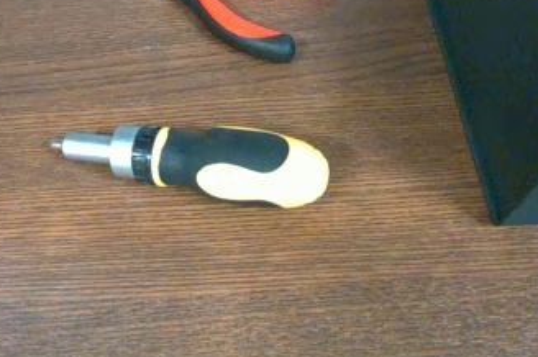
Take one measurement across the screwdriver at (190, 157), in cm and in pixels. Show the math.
Actual span ≈ 11.5 cm
Endpoints: (57, 138), (326, 177)
Apparent span = sqrt((326 - 57)^2 + (177 - 138)^2) = 272 px
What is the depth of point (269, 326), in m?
0.197
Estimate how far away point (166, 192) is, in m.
0.227
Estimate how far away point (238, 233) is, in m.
0.217
